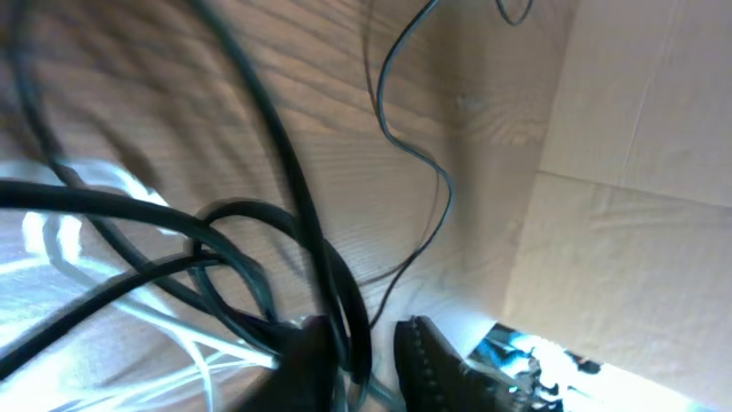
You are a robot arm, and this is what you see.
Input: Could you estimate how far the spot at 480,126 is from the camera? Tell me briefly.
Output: 50.5 centimetres, roughly.
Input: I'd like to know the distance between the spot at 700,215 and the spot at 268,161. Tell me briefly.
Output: It's about 85.9 centimetres.
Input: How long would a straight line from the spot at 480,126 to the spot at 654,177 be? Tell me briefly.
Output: About 49.5 centimetres, straight-line.
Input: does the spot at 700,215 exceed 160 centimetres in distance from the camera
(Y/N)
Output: N
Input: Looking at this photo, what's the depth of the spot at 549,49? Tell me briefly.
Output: The depth is 70.0 centimetres.
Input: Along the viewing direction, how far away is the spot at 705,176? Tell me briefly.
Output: 70.3 centimetres.
